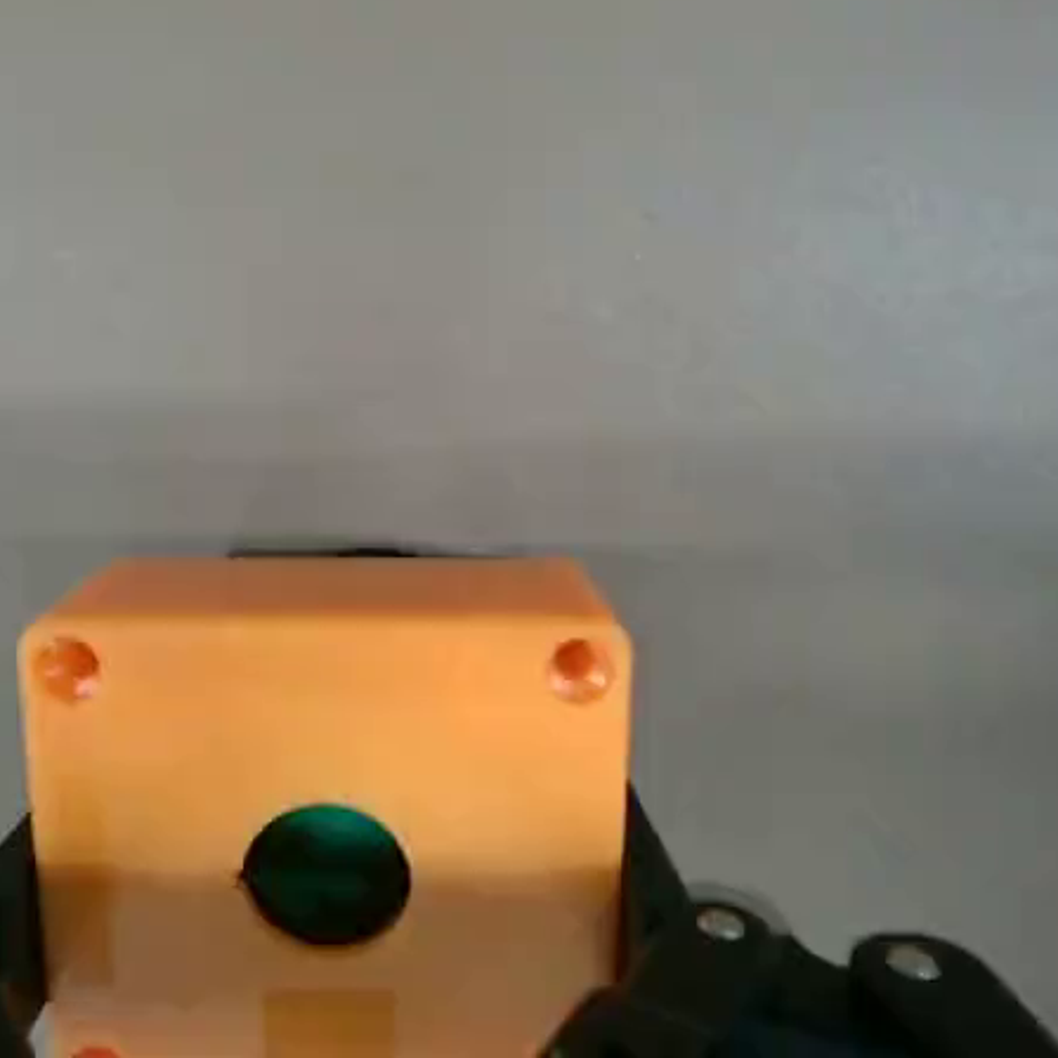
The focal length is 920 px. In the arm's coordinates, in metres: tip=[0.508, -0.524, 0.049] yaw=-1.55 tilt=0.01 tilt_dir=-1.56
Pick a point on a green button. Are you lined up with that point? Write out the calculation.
Green button: pixel (324, 874)
Spot straight below the gripper: (350, 801)
Gap right in the picture ≈ -0.002 m
Gap up in the picture ≈ 0.005 m (measured parallel to the ground, though from here the point appears below the landing spot)
Picture right, in the arm's axes = (cos(yaw), sin(yaw)) = (cos(-1.55), sin(-1.55)) = (0.021, -1.000)
Picture up, in the arm's axes = (-sin(yaw), cos(yaw)) = (1.000, 0.021)
Move = gap right × picture right + gap up × picture up = -0.002 × (0.021, -1.000) + 0.005 × (1.000, 0.021) = (0.005, 0.002) m
Goal = tip + move = (0.508, -0.524) + (0.005, 0.002) = (0.513, -0.522) m
Length of the move = √(0.005² + 0.002²) = 0.005 m
Lined up (within 0.02 m)? 0.005 < 0.02, so yes
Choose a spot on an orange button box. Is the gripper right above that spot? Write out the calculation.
Orange button box: pixel (171, 754)
Spot straight below the gripper: (350, 801)
Gap right in the picture ≈ -0.022 m
Gap up in the picture ≈ 0.023 m
Picture right, in the arm's axes = (cos(yaw), sin(yaw)) = (cos(-1.55), sin(-1.55)) = (0.021, -1.000)
Picture up, in the arm's axes = (-sin(yaw), cos(yaw)) = (1.000, 0.021)
Move = gap right × picture right + gap up × picture up = -0.022 × (0.021, -1.000) + 0.023 × (1.000, 0.021) = (0.023, 0.022) m
Goal = tip + move = (0.508, -0.524) + (0.023, 0.022) = (0.531, -0.502) m
Length of the move = √(0.023² + 0.022²) = 0.032 m
Lined up (within 0.02 m)? 0.032 ≥ 0.02, so no
